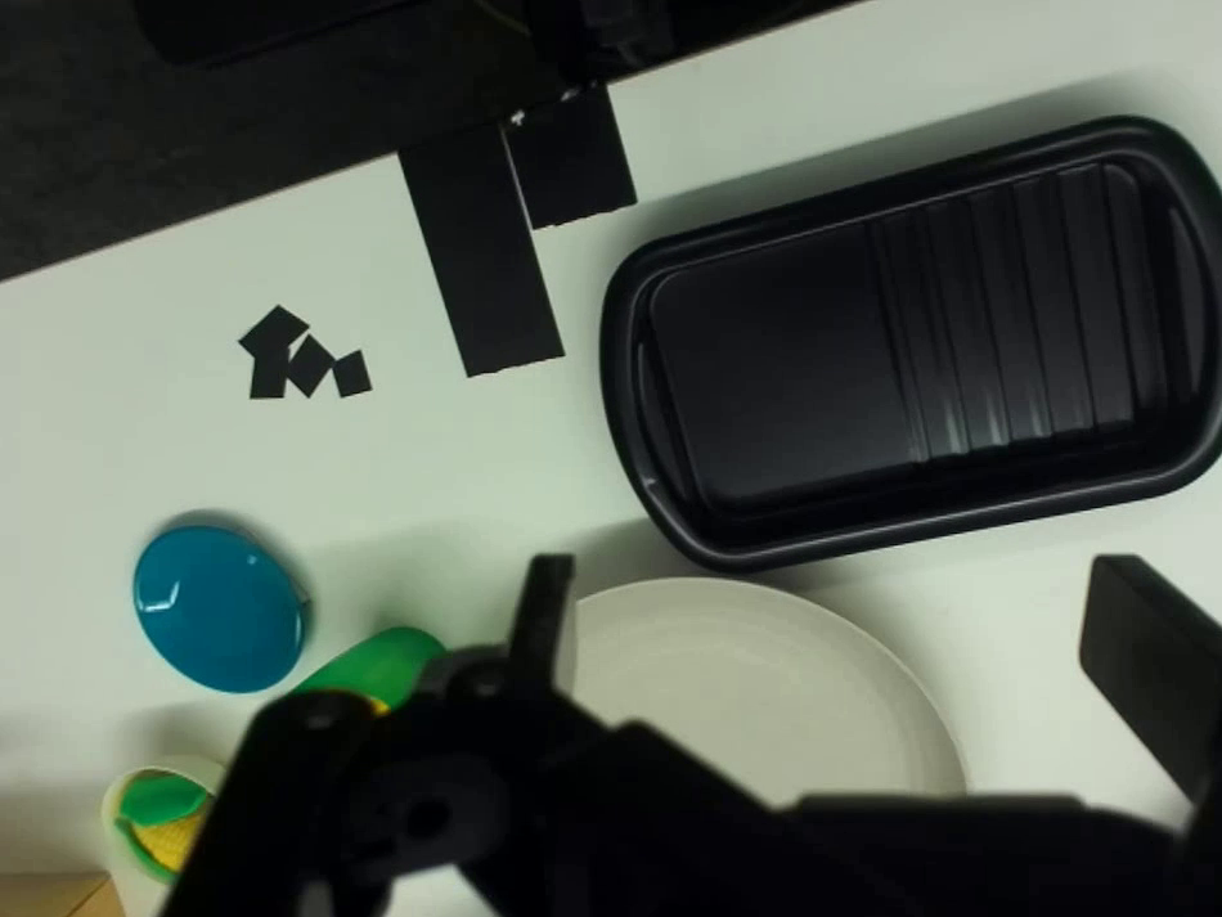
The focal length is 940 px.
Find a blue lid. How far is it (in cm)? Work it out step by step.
Pixel: (218, 596)
Edges: (148, 545), (288, 670)
Span in pixels = sqrt((288 - 148)^2 + (670 - 545)^2) = 188 px
Real span ≈ 9.8 cm
Depth = focal length * real span / span in pixels = 940 * 9.8 / 188 = 49.0 cm
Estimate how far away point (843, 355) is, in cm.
41.4
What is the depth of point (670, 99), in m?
0.397
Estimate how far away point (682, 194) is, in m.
0.408
